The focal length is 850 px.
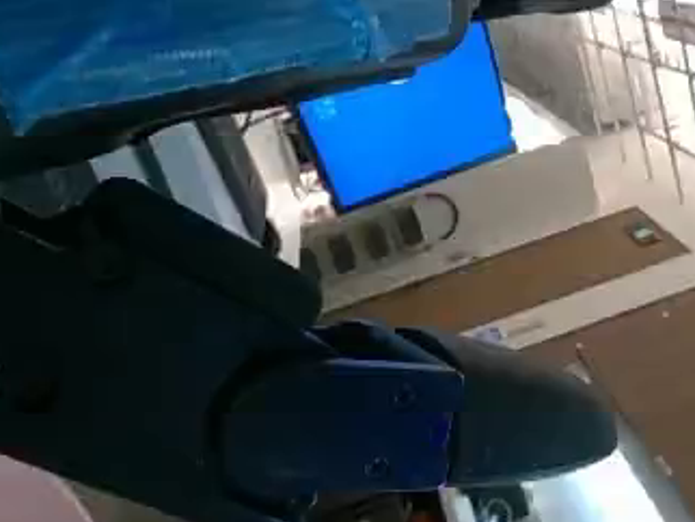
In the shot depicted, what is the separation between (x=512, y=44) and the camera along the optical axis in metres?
5.572

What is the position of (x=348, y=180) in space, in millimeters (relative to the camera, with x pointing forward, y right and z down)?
(1469, 5, -140)

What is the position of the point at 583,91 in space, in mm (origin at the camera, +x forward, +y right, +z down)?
(5550, 1602, -1149)

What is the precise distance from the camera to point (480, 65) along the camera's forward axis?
141.5cm

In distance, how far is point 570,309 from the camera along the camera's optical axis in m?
4.235

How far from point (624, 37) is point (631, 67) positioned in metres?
0.202

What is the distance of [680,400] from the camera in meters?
3.206

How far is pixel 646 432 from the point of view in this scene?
3.111 m

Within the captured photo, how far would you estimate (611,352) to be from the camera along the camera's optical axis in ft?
11.972

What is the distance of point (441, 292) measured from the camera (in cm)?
482.4

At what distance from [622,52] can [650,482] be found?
3.213 m

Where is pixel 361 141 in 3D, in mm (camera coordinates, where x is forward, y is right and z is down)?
(1441, 26, -203)

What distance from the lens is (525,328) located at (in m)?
4.176

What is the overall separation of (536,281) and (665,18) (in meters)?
1.838

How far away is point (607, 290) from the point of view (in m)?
4.308
